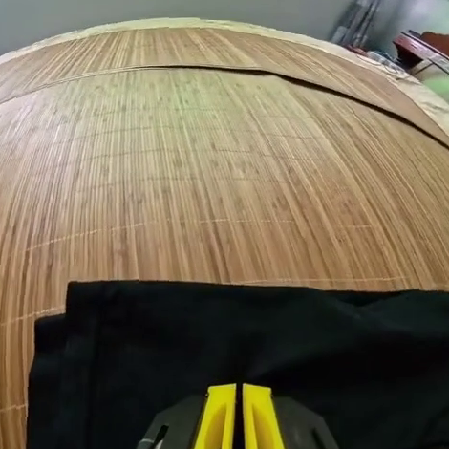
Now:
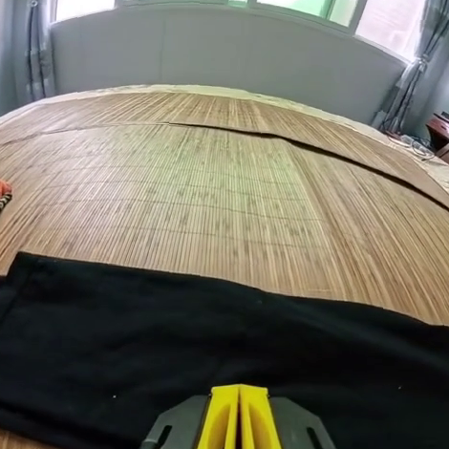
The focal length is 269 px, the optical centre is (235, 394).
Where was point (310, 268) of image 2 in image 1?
[368, 252]
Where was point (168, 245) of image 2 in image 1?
[239, 240]
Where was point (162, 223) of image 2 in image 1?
[217, 209]
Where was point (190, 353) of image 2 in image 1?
[322, 377]
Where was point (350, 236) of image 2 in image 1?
[384, 202]
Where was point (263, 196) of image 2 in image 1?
[296, 159]
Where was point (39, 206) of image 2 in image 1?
[38, 203]
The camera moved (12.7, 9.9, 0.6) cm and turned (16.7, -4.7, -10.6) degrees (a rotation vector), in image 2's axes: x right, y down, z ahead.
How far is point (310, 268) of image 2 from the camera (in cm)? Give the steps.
Same point in image 1: (368, 252)
Lens distortion: too large to triangulate
Depth by eye ≈ 30.6 cm
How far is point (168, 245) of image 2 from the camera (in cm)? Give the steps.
Same point in image 1: (239, 240)
Lens distortion: too large to triangulate
Depth by eye ≈ 28.1 cm
